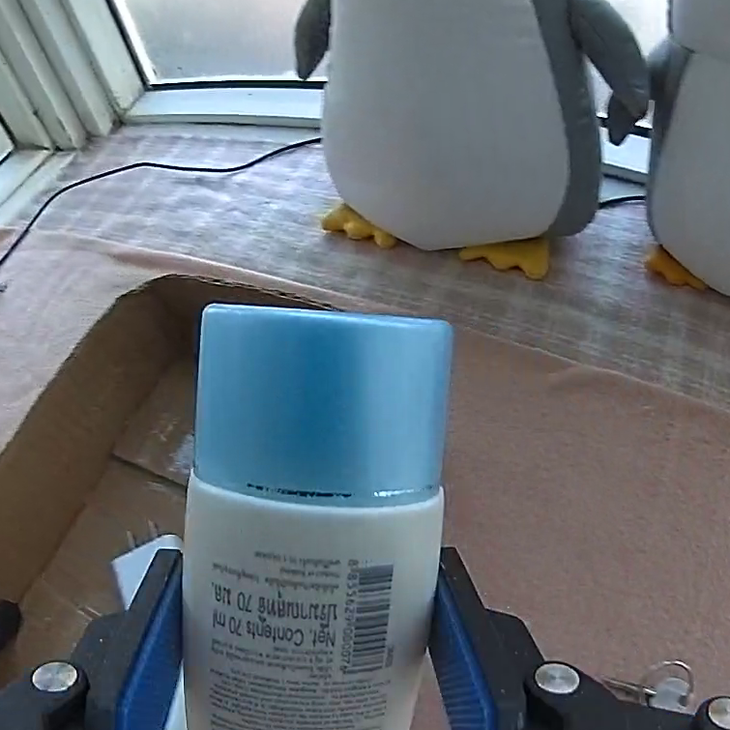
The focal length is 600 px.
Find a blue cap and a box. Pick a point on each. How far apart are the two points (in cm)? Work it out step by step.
Blue cap: at (325, 407), depth ~ 8.9 cm
Box: at (88, 478), depth ~ 31.8 cm
Offset across the image ~ 12.9 cm
Depth offset = 31.8 - 8.9 = 22.9 cm
Total distance = sqrt(offset across the image**2 + depth offset**2) = sqrt(12.9**2 + 22.9**2) = 26.3 cm
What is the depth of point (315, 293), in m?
0.366
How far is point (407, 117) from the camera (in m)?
0.294
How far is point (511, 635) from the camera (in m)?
0.087
